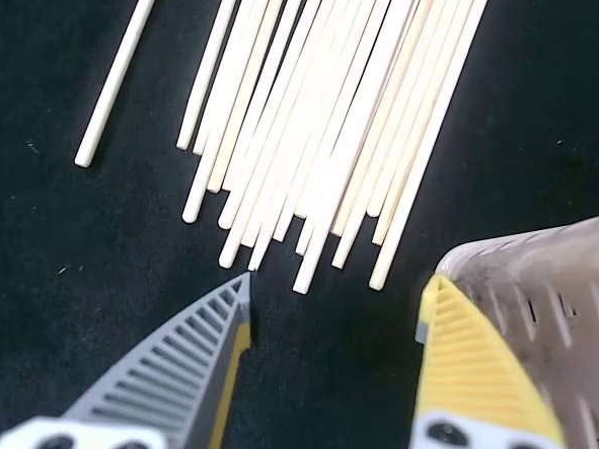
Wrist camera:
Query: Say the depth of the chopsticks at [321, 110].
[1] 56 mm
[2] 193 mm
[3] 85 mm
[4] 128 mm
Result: [2]
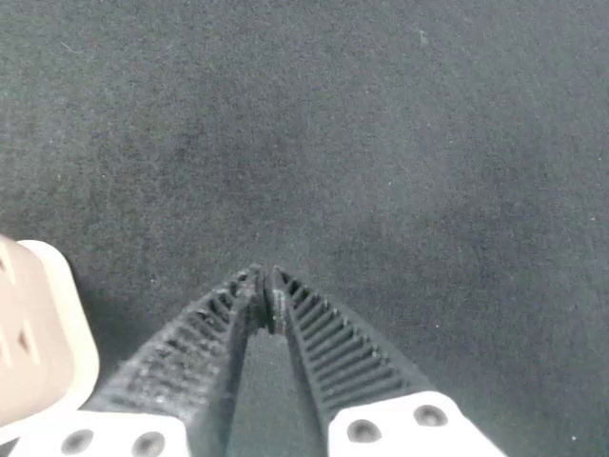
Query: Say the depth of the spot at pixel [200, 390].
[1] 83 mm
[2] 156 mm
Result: [1]
